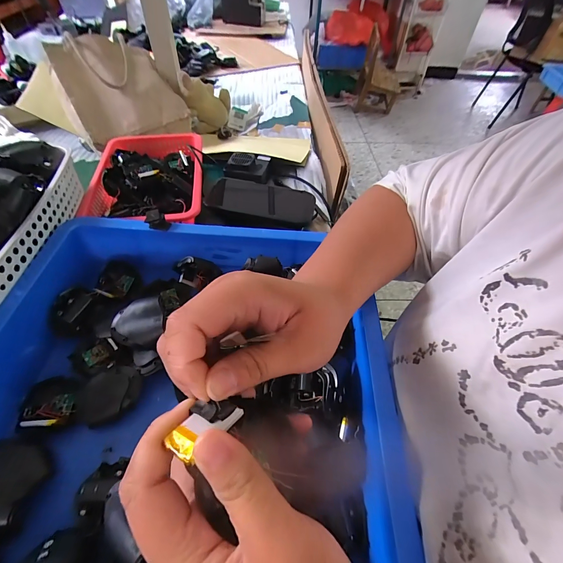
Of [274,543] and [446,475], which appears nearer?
[274,543]

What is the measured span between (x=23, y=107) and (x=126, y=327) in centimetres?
58.7

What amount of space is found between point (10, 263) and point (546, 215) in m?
0.46

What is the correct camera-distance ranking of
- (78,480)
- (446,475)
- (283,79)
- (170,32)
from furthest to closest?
1. (283,79)
2. (170,32)
3. (78,480)
4. (446,475)

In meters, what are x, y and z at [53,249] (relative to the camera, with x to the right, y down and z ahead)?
(-0.272, -0.038, 0.353)

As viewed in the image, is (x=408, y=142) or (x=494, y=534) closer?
(x=494, y=534)

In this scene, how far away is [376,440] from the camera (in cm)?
26.5

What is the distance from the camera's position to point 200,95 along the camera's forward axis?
64.8 cm

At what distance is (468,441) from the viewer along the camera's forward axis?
0.21m

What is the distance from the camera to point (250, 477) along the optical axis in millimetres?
118

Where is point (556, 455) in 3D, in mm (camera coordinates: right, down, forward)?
(140, 89, 151)

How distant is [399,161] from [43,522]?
8.137 feet

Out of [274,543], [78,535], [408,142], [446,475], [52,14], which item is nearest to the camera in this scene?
[274,543]

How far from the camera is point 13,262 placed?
0.30 meters

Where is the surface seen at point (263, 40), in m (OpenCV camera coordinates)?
(-0.074, -0.987, 1.217)

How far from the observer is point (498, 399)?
0.628ft

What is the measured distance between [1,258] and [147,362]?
17.5 cm

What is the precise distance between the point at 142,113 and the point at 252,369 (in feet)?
2.10

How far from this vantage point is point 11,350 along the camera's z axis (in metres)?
0.30

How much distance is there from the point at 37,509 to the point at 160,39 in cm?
72.8

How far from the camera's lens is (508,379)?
0.19 metres

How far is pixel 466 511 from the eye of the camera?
183 mm
